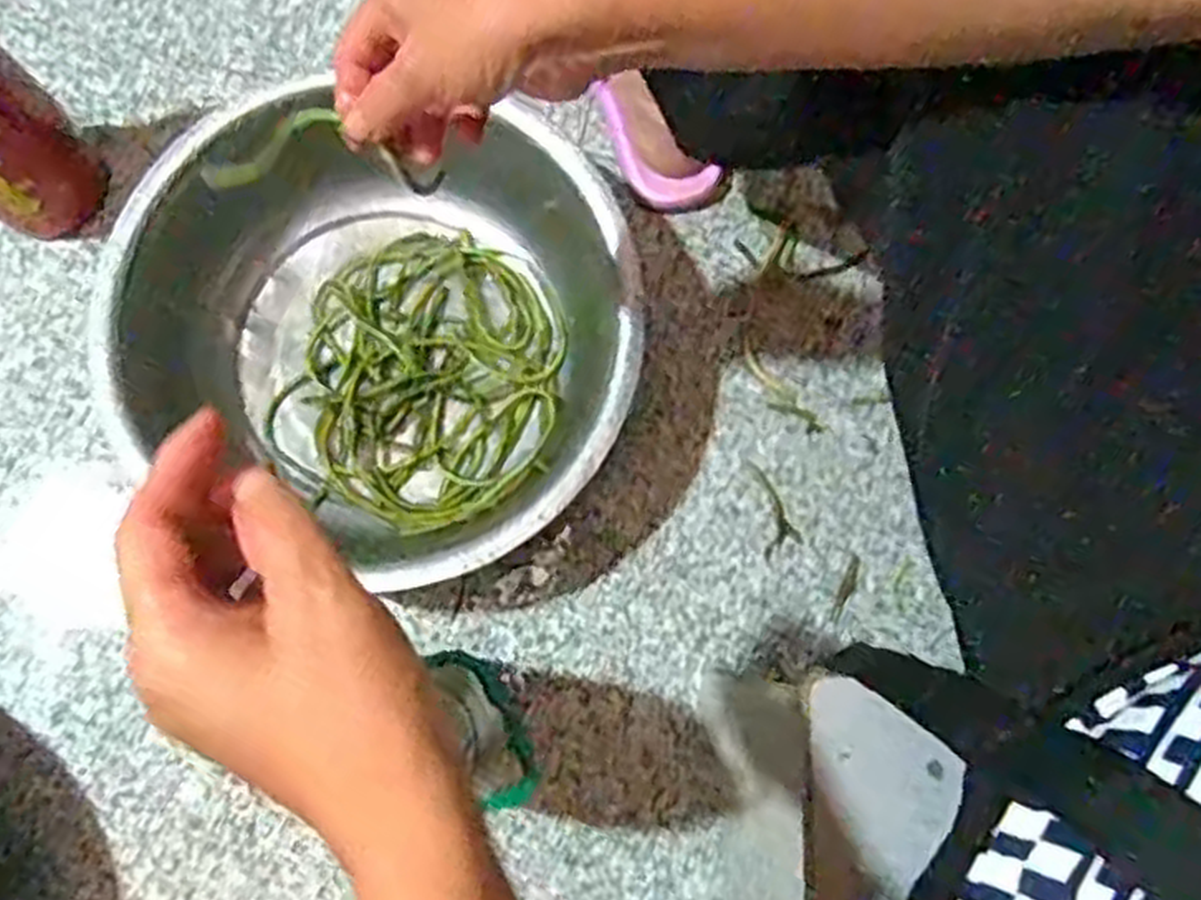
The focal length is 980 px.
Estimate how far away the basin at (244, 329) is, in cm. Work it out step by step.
Edges: (89, 333), (644, 333)
Physical size ≈ 38.1 cm
Apparent size = 644 − 89 = 555 px
Distance from the camera = focal length × physical size / apparent size = 980 × 38.1 / 555 = 67.3 cm
